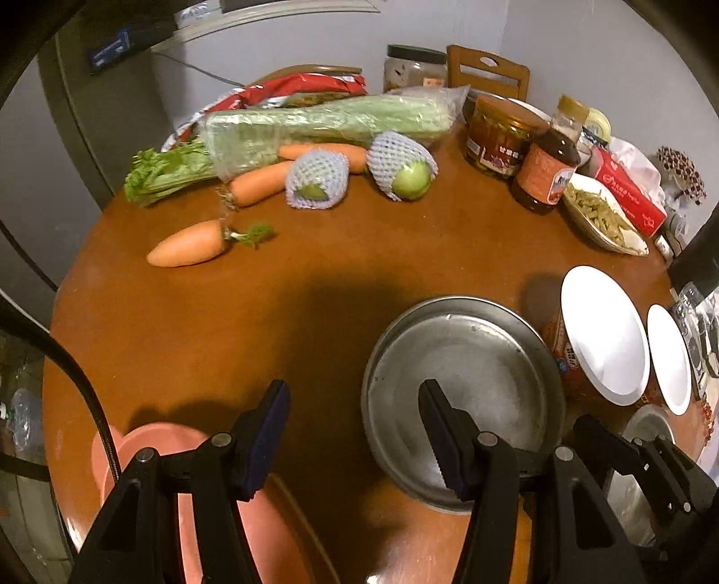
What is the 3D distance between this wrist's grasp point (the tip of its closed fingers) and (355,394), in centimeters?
3.8

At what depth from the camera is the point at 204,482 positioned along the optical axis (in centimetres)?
5.4

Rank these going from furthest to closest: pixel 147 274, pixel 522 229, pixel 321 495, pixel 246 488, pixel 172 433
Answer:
pixel 522 229 > pixel 147 274 > pixel 321 495 > pixel 172 433 > pixel 246 488

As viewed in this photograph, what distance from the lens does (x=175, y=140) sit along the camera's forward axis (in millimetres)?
267

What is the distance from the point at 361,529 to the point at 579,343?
173mm

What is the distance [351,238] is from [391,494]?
194mm

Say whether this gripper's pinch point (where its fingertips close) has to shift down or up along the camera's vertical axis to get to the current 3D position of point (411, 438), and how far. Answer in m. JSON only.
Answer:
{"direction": "down", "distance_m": 0.039}

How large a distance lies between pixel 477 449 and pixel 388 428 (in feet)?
0.281

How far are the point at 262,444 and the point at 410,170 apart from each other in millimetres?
229

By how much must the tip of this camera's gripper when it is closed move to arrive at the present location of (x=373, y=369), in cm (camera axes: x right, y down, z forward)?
(1.0, -0.2, 2.7)

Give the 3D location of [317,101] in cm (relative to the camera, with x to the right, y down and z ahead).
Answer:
(-4.7, -25.5, 25.7)

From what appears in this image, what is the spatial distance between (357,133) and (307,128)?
0.163ft

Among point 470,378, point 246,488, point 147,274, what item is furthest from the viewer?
point 147,274

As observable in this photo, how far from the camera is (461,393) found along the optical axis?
164 mm

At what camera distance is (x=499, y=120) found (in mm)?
230

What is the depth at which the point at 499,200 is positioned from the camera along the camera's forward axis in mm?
269

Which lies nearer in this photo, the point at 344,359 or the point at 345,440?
the point at 345,440

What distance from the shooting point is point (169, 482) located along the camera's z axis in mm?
59

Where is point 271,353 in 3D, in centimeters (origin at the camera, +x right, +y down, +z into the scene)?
(-5.7, 2.6, 17.6)

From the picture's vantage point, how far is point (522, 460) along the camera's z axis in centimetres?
6.5

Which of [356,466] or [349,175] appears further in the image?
[349,175]

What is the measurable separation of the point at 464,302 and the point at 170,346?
218mm

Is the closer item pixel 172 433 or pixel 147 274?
pixel 172 433

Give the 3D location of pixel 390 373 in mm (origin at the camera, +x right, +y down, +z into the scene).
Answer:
(21, 37, 166)

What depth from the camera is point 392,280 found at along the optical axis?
0.207 metres

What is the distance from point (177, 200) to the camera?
0.853 ft

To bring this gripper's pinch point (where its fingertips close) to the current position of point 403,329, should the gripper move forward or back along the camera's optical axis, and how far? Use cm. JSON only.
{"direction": "forward", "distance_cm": 4.3}
